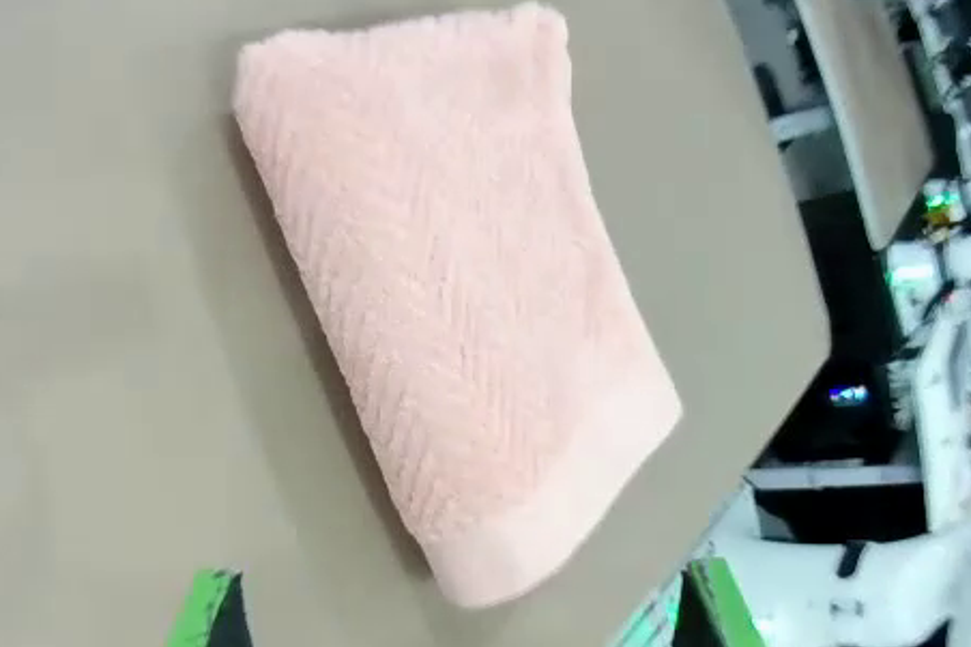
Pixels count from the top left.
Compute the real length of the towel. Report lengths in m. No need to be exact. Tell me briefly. Roughly 0.26 m.
